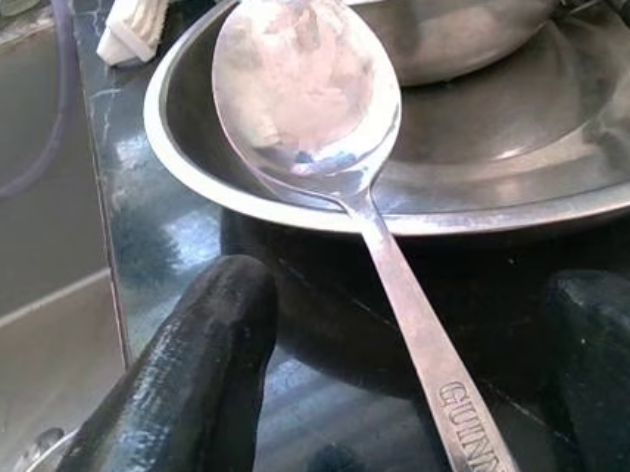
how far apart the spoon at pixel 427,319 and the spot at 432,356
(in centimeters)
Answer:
They're about 0.7 cm apart.
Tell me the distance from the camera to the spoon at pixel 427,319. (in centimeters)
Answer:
That's 9.5 cm.
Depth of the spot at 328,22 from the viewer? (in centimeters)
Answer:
About 13.7 cm from the camera.
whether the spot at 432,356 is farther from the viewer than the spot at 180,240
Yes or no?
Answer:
no
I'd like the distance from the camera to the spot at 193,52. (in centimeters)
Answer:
20.2 cm or so.
